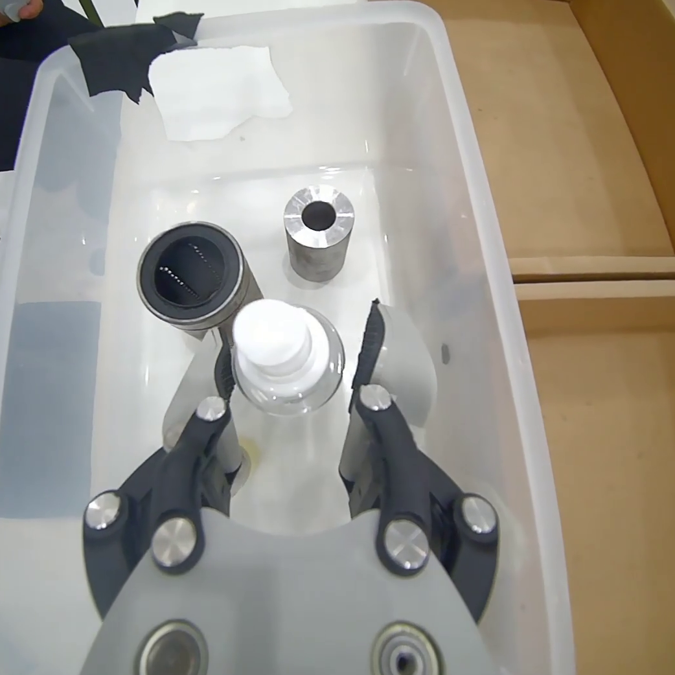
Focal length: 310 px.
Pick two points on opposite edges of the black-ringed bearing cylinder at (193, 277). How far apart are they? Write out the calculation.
Actual span ≈ 5.0 cm
Opposite edges: (142, 302), (243, 254)
Span in the image = √((243 − 142)² + (302 − 254)²) = 112 px
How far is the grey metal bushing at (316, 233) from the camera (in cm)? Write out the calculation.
Actual span ≈ 3.4 cm
Opposite edges: (286, 233), (351, 233)
Span in the image = 351 − 286 = 65 px
Distance = focal length × actual span ÷ span in the image = 310 × 3.4 ÷ 65 = 16.2 cm
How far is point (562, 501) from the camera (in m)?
0.171
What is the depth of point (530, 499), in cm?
8.9
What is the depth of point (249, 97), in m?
0.172
